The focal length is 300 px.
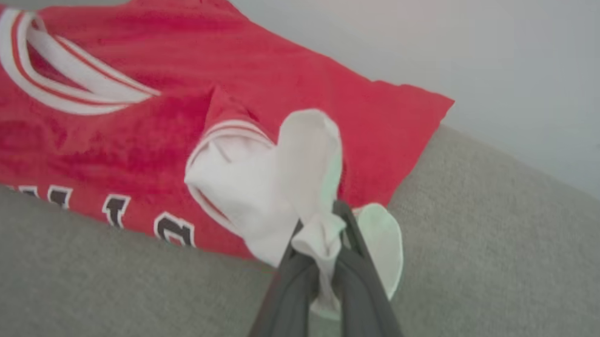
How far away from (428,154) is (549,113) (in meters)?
0.23

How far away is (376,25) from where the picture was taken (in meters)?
0.37

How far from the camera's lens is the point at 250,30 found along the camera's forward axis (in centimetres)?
28.2

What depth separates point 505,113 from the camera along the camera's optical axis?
377mm

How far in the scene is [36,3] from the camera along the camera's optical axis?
303mm

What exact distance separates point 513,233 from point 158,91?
0.28m

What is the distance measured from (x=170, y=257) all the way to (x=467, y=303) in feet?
0.59

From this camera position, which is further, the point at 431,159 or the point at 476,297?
the point at 431,159

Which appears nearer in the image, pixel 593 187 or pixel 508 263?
pixel 508 263

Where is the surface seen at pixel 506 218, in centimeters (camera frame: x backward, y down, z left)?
(-22.1, 3.9, -15.8)

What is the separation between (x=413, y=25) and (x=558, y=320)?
320mm

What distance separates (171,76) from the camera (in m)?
0.23

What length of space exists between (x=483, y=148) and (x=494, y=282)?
0.12 metres

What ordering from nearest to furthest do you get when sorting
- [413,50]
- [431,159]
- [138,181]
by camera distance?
[138,181] < [431,159] < [413,50]

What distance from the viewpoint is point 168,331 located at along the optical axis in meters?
0.16

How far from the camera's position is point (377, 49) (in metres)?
0.40

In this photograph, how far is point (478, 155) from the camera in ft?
0.83

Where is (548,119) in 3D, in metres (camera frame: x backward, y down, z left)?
(-0.354, -0.062, -0.312)

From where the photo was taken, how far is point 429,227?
0.21m

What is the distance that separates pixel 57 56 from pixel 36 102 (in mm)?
40

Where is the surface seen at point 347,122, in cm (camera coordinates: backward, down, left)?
(-23.7, -3.7, -3.8)

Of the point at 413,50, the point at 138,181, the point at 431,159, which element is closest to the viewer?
the point at 138,181
